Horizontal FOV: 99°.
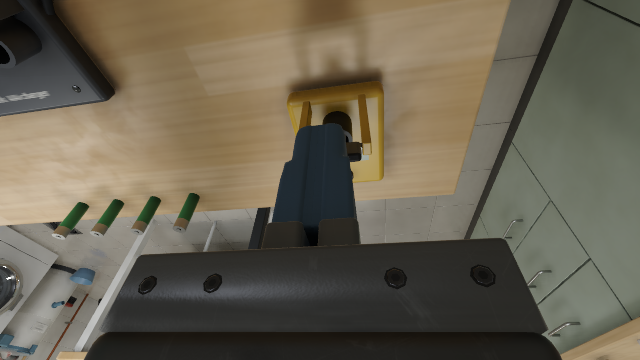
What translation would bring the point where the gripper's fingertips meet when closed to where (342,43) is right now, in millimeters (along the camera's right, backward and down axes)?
(14, -74, -91)

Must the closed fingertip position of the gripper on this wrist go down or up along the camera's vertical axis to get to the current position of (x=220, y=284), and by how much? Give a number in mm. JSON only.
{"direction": "down", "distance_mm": 36}

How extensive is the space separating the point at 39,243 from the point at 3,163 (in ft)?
9.43

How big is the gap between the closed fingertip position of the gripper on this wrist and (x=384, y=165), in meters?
0.18

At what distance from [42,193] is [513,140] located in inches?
57.42

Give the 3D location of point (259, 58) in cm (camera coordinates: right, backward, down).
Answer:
(-4.8, -21.6, -9.6)

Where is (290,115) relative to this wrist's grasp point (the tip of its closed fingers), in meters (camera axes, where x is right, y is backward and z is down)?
(-0.028, -0.101, -0.043)

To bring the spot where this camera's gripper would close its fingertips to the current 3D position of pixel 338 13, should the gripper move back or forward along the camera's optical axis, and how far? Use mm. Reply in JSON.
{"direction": "forward", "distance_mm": 60}

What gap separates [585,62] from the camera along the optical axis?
2.560 feet

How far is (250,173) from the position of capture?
313mm

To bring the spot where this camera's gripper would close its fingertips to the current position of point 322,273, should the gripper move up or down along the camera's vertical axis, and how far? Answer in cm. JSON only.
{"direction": "down", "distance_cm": 3.3}

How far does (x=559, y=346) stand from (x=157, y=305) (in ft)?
4.64

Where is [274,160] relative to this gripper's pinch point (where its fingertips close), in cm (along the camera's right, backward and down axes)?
(-5.2, -16.6, -1.0)

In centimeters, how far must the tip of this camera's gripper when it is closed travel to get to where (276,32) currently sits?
12.5

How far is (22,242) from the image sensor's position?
2179mm

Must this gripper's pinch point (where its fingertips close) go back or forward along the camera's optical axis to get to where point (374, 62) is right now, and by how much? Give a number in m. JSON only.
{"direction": "forward", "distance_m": 0.083}

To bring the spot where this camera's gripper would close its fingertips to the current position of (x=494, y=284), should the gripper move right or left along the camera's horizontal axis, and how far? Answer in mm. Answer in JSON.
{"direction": "right", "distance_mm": 33}

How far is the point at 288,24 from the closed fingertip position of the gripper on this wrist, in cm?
12.3

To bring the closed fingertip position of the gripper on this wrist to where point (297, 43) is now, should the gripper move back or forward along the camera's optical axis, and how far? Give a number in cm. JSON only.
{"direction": "forward", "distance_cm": 7.6}

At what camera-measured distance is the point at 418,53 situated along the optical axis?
20.8 centimetres
